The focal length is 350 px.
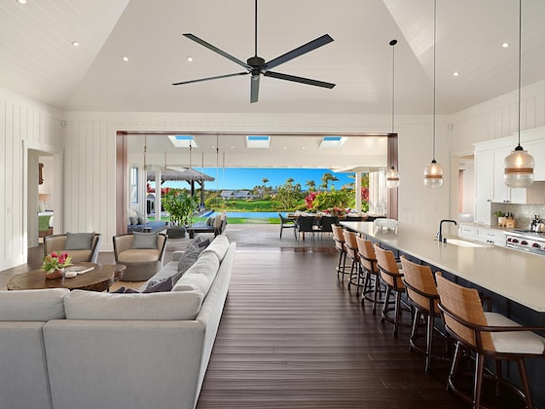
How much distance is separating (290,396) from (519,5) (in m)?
5.31

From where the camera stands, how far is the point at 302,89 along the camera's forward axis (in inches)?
283

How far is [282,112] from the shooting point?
8088 millimetres

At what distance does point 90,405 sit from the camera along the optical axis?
199 centimetres

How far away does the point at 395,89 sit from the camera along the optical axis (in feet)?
23.7

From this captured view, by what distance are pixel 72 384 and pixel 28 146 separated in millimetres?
6304

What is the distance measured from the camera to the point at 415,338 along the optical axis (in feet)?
10.8

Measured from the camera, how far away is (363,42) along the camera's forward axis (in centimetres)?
598

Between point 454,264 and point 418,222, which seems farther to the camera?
point 418,222

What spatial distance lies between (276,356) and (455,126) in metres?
7.38

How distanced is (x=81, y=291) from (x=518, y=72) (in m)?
6.97

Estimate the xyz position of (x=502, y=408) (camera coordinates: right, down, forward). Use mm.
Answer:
(1451, 1288, 2237)

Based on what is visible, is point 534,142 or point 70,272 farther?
point 534,142

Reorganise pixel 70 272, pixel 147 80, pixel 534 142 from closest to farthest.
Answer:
pixel 70 272 → pixel 534 142 → pixel 147 80

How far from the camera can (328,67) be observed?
6619 millimetres

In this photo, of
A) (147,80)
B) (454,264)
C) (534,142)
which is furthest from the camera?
(147,80)

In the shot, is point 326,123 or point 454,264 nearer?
point 454,264

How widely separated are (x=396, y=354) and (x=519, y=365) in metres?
1.10

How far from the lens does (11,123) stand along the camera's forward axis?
6133 mm

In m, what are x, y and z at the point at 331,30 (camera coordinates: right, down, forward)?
(0.96, -2.85, 5.71)

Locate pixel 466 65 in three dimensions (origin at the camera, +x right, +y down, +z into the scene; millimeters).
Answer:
(3345, -2395, 6085)

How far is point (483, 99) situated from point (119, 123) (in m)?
7.85

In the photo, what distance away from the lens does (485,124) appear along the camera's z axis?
283 inches
